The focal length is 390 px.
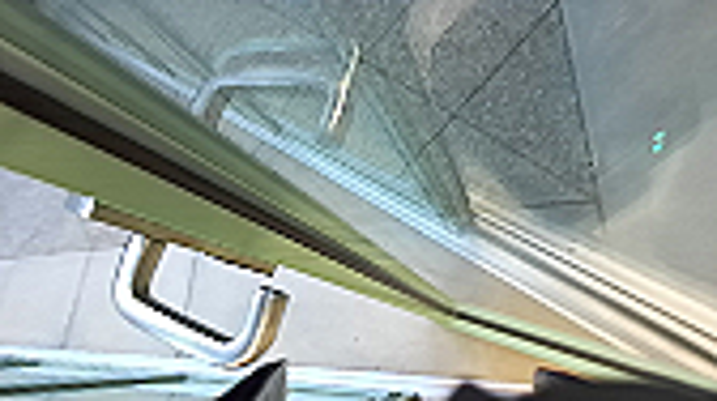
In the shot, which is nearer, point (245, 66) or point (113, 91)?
point (113, 91)

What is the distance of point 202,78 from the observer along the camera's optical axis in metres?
0.313

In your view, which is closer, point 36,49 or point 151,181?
point 36,49

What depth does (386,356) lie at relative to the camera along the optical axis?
1.100 metres

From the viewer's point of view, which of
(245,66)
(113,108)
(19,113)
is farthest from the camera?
(245,66)

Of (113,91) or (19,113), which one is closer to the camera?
(19,113)

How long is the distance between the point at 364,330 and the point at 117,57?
107.4 centimetres

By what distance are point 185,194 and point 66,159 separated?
0.186ft

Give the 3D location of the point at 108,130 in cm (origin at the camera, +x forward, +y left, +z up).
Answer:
(14.6, 9.4, 2.7)

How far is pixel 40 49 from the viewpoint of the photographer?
125mm

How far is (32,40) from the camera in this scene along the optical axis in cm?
12.3

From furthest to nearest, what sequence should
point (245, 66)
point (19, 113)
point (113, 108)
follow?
point (245, 66) → point (113, 108) → point (19, 113)

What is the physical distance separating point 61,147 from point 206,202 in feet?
0.267

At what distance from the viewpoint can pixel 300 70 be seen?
1.161 feet

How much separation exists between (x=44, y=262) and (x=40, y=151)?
2051 millimetres

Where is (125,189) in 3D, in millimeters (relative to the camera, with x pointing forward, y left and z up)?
(172, 103, 5)

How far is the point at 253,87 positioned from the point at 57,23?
9.49 inches

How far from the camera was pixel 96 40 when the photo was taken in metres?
0.161

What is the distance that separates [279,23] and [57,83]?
0.643ft

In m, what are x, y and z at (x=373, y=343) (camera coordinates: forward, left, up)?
(1.122, -0.046, -0.415)

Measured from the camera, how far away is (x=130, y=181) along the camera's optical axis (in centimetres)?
16.5

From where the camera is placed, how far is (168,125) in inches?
7.10

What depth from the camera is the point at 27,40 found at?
121mm
